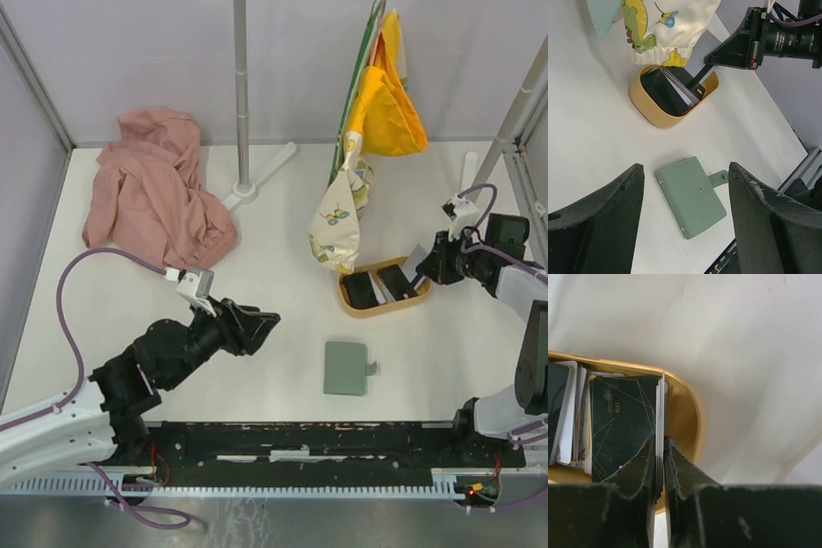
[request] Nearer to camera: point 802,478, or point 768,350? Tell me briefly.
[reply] The nearer one is point 802,478.
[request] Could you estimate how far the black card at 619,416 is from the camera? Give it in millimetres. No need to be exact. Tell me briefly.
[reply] Somewhere near 178 mm.
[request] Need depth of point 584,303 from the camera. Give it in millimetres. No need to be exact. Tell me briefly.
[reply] That's 228 mm.
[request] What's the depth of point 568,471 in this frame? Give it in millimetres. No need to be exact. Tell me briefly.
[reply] Estimated at 200 mm.
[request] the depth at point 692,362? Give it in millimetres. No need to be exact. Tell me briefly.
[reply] I'd say 201 mm.
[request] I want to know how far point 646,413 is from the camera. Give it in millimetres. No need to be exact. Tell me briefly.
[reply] 175 mm, roughly.
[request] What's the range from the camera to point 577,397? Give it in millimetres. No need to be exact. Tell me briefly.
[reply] Looks like 198 mm.
